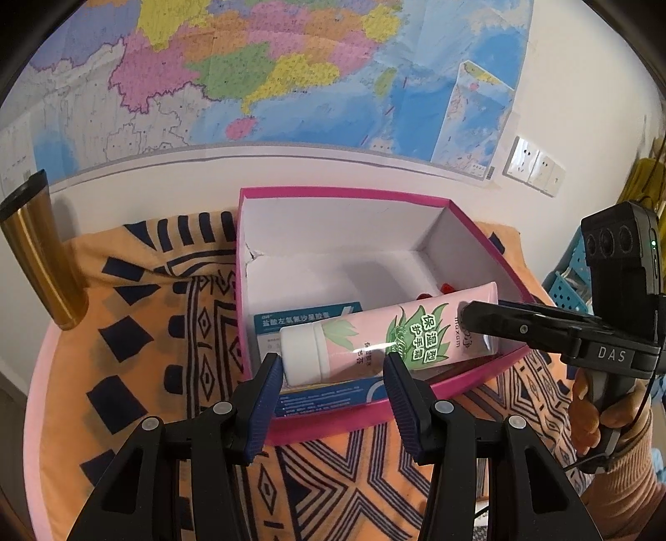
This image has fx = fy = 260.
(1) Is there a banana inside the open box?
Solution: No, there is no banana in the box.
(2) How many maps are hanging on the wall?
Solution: There is one map on the wall.
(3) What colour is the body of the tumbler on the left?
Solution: Gold with a black lid
(4) Depth of the spot at 515,379 from the viewer? Answer in m.
Solution: Looks like 0.258 metres.
(5) Guess how far the pink box @ 333,196 is from the lens. Answer in m.
Solution: I'd say 0.281 metres.
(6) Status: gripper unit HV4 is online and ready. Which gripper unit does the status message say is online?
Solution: HV4
